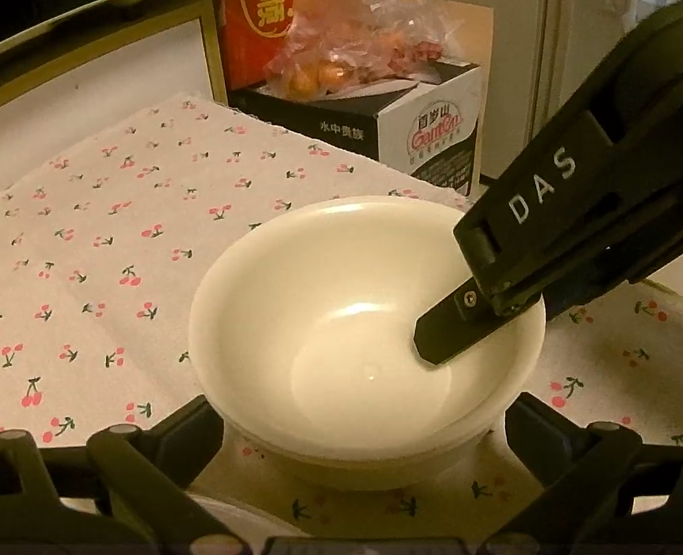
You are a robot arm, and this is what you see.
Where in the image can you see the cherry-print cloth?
<63, 257>
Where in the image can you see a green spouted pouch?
Green spouted pouch not visible.
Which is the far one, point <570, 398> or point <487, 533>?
point <570, 398>
